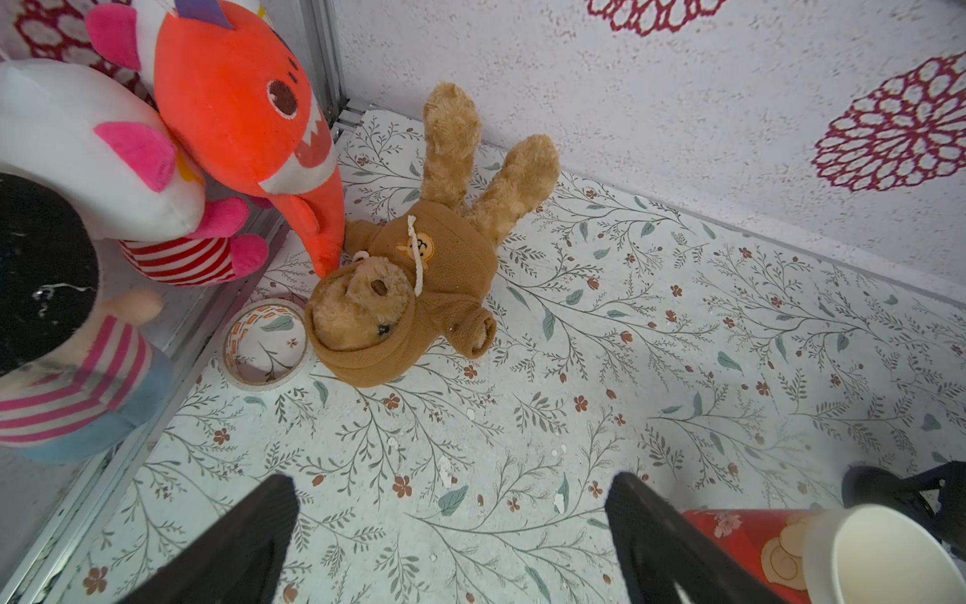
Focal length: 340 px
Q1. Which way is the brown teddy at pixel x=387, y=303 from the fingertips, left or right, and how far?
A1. left: 6.1 centimeters

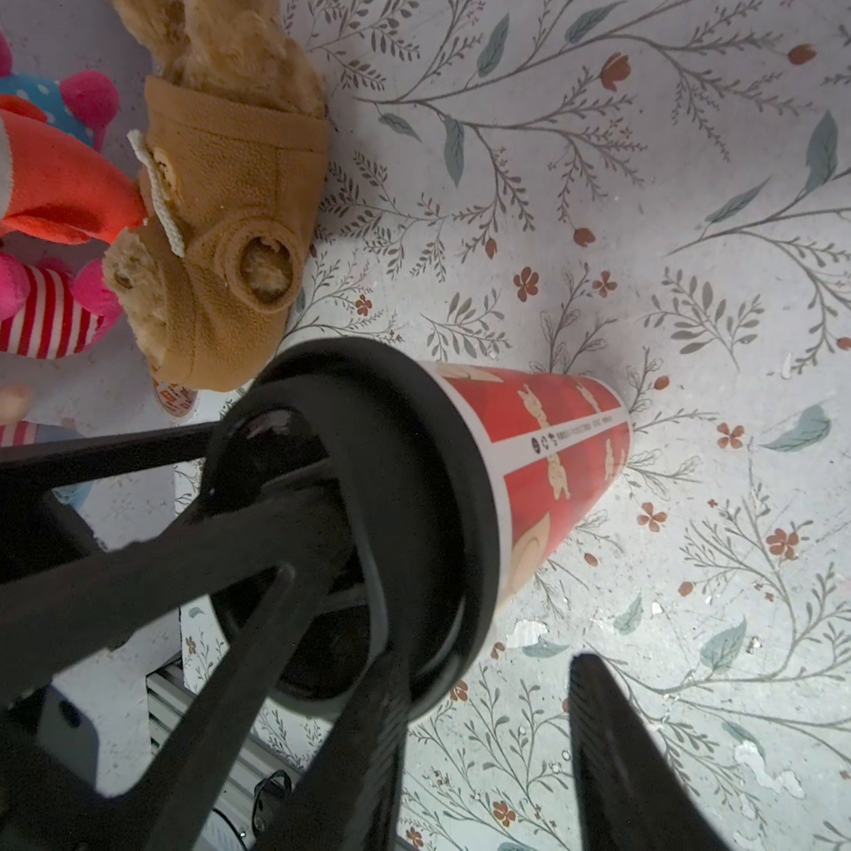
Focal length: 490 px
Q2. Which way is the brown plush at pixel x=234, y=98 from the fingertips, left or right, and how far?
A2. left: 15.0 centimeters

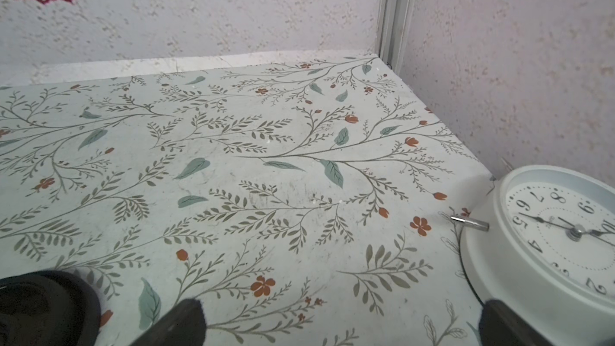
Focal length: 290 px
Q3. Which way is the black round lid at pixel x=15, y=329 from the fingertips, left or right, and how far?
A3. left: 17.8 centimeters

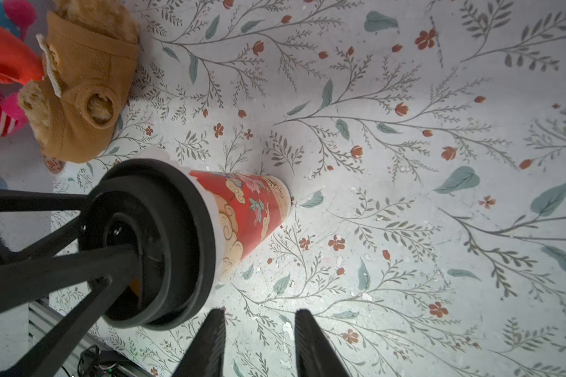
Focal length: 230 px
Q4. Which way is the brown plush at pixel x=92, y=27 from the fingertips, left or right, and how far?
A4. left: 21.5 centimeters

